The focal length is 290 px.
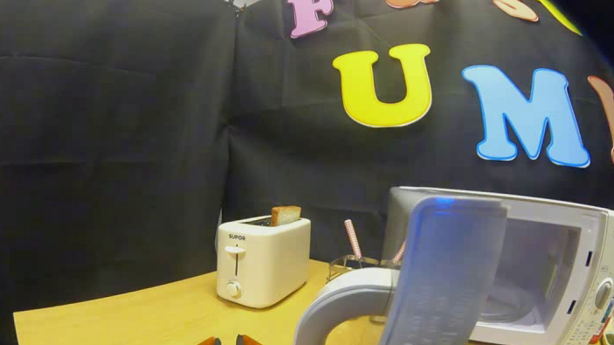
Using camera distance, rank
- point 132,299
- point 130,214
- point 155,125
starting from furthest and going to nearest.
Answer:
point 155,125
point 130,214
point 132,299

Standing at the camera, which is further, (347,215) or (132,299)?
(347,215)

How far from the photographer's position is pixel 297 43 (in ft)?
3.152

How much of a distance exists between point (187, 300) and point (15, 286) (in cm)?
52.0

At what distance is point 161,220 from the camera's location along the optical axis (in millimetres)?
782

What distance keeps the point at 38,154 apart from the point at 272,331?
738 mm

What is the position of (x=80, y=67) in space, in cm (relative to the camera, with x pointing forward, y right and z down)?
(59.4, -60.8, -40.4)

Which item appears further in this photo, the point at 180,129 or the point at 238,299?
the point at 180,129

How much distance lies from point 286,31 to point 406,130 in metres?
0.646

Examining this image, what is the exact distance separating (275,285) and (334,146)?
1.688 ft

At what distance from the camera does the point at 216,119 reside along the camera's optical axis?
98.3cm

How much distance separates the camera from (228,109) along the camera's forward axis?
1030 millimetres

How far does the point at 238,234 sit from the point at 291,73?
721mm

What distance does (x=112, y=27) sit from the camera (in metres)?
0.668

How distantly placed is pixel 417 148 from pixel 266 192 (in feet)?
1.667

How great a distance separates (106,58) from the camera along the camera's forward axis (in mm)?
658

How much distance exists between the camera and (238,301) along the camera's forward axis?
44.1cm

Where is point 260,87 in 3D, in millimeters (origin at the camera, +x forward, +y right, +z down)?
(1008, -151, -362)

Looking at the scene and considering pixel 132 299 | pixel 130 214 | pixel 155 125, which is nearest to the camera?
pixel 132 299

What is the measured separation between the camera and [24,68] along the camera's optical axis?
1.455 feet

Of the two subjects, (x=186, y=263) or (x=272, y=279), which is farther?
(x=186, y=263)

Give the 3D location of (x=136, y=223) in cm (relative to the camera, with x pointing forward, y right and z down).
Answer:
(71.6, -49.3, 15.7)

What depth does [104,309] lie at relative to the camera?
35.8 cm
